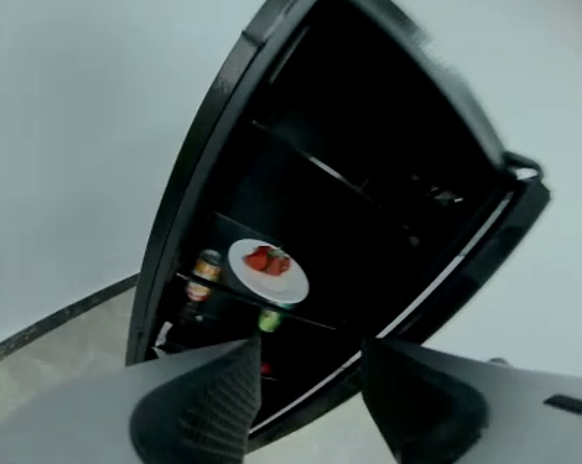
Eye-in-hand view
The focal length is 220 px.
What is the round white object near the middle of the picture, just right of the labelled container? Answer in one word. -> Plate
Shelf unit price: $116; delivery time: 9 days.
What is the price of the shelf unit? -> $116
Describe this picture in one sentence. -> A gripper's two dark fingers point toward an open, dark shelved compartment, seen tilted and distorted, holding a white plate of red food and a few small containers.
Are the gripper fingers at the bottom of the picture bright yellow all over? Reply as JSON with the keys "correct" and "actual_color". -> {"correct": false, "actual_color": "black"}
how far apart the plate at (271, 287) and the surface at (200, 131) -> 0.236m.
